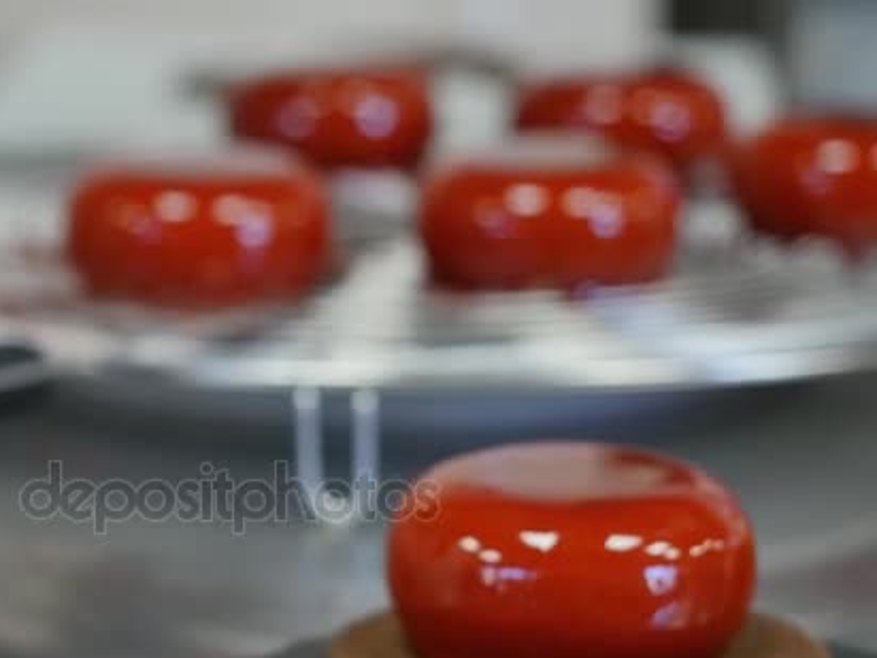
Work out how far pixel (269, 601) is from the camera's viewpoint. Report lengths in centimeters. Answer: roughly 74.3 cm
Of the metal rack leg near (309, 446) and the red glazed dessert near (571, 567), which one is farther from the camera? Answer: the metal rack leg
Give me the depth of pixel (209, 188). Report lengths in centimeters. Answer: roughly 94.0 cm
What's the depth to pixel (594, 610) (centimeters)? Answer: roughly 65.2 cm
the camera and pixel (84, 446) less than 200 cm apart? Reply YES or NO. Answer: YES
